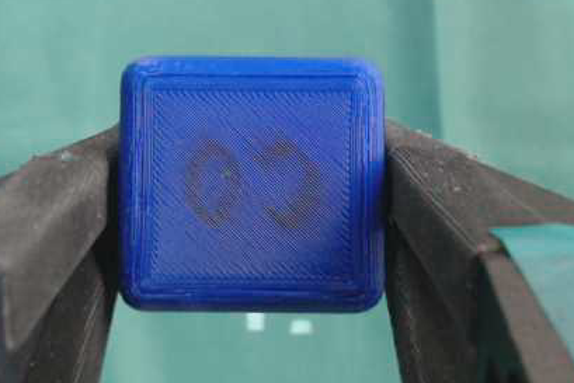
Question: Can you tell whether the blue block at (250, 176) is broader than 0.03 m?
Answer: yes

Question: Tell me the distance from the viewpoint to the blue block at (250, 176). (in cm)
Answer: The blue block at (250, 176) sits about 14.2 cm away.

